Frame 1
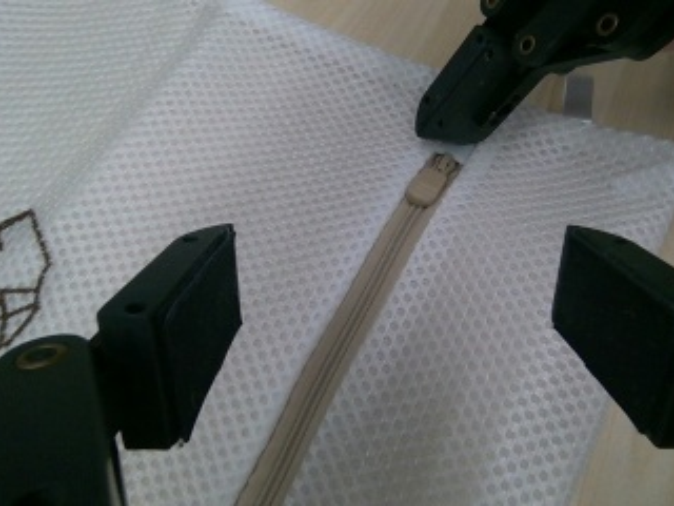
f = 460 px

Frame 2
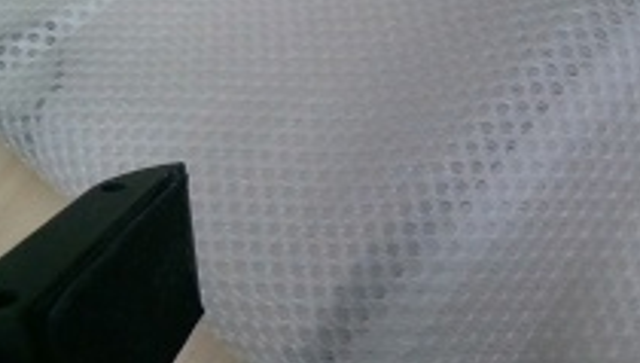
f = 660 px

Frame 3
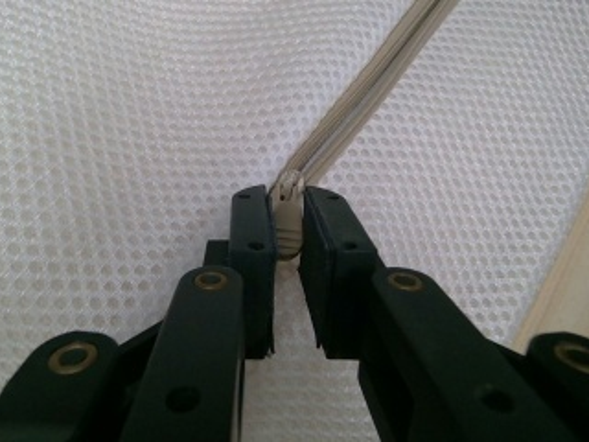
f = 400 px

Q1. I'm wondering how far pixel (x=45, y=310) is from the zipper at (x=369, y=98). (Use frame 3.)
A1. 12.3 cm

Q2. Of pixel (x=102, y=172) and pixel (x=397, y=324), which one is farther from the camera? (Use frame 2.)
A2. pixel (x=102, y=172)

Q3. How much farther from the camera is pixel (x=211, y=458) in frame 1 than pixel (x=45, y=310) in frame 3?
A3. 3.0 cm

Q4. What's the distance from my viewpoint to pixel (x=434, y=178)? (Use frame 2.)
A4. 15.1 cm

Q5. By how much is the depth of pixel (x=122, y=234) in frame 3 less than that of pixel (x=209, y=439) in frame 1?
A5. 2.2 cm

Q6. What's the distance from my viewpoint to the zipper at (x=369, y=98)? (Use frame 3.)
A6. 14.1 cm

